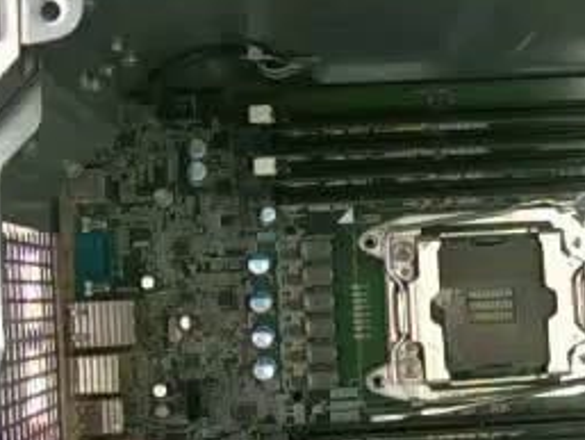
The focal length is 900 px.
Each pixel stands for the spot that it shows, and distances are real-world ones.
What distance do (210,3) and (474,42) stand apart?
0.12 meters

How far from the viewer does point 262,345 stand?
1.155 feet

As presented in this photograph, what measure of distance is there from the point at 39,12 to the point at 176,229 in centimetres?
15.3

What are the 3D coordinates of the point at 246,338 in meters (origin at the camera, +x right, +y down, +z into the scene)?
(-0.018, 0.048, 0.359)

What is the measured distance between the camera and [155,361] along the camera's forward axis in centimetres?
36.0

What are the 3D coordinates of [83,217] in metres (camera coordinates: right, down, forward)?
(-0.081, 0.000, 0.356)

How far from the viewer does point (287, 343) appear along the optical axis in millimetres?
358

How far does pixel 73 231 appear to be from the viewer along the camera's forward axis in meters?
0.35

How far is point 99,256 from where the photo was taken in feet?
1.18

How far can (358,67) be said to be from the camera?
0.34m

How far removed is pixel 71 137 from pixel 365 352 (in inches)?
5.80

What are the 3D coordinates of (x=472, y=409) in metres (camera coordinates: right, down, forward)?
(0.072, 0.076, 0.352)

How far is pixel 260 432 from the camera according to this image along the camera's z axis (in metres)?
0.36

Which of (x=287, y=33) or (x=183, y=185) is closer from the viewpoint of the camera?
(x=287, y=33)

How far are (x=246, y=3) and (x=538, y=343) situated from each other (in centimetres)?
19.2

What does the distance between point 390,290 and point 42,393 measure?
138mm

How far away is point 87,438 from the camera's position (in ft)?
1.11

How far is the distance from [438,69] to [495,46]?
3.5cm

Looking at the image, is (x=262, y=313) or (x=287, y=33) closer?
(x=287, y=33)

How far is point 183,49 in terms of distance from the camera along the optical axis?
1.005 ft
